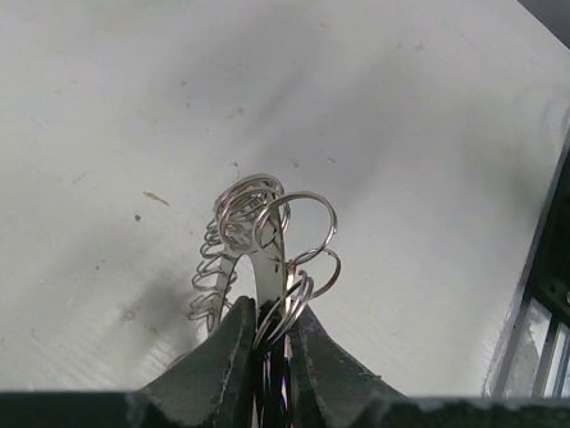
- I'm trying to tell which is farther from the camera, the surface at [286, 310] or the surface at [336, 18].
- The surface at [336, 18]
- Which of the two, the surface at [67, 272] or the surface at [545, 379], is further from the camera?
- The surface at [545, 379]
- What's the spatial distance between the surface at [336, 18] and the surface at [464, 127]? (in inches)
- Around 5.5 in
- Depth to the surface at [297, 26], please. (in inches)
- Around 15.4 in
